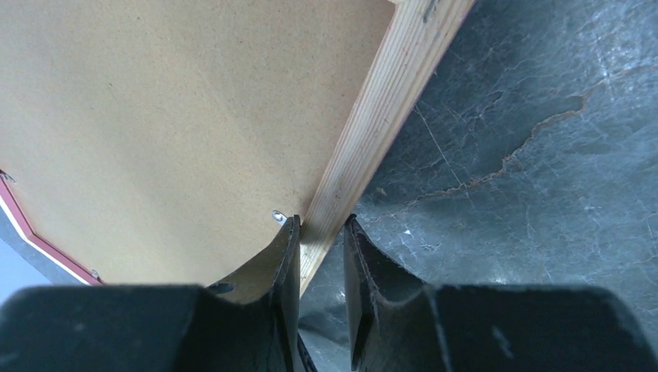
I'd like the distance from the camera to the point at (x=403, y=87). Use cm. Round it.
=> about 11 centimeters
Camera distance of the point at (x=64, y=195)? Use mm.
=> about 313 millimeters
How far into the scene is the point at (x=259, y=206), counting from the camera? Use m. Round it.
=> about 0.19 meters
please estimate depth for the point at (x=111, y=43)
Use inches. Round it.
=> about 6 inches
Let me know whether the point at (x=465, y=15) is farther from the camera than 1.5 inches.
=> yes
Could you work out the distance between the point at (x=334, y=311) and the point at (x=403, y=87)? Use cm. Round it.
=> about 8 centimeters
